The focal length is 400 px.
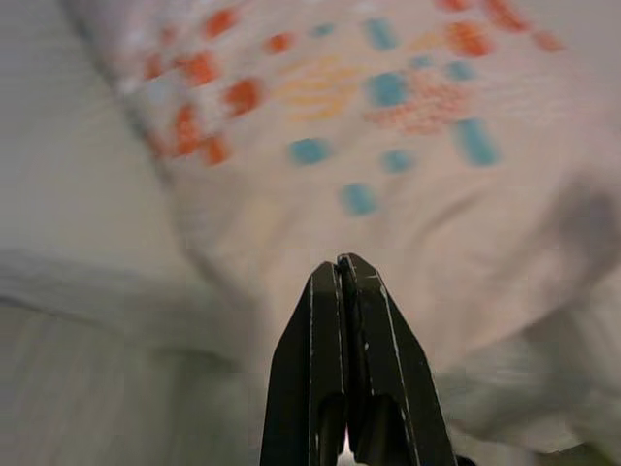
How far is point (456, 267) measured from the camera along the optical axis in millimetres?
256

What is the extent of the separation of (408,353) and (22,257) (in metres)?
0.457

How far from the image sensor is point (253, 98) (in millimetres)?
289

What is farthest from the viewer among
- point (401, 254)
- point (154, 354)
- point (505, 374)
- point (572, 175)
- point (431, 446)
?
point (154, 354)

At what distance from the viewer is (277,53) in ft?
0.969

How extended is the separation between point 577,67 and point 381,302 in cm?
35.8

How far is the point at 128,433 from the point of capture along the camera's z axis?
0.775 metres

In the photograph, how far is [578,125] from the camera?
300 mm

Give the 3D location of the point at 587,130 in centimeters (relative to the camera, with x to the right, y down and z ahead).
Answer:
(21.1, -7.8, 30.2)

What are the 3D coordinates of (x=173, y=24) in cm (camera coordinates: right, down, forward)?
(-11.6, -17.3, 32.8)

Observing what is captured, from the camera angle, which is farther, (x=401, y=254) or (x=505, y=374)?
(x=505, y=374)

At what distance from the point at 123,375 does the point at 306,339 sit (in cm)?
85.7

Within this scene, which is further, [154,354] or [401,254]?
[154,354]

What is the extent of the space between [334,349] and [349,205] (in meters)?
0.190

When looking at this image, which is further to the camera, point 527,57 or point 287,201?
point 527,57

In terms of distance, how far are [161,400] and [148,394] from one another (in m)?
0.028

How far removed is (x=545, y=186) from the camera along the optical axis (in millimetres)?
278

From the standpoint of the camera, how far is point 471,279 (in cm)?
25.9

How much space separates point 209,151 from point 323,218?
104 mm

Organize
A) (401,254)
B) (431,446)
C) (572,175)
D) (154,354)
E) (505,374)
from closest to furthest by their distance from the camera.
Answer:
(431,446) → (401,254) → (572,175) → (505,374) → (154,354)

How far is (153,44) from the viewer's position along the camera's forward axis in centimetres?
33.7

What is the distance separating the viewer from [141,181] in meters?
0.420

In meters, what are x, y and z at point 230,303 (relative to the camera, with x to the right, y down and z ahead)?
(-0.057, 0.050, 0.278)
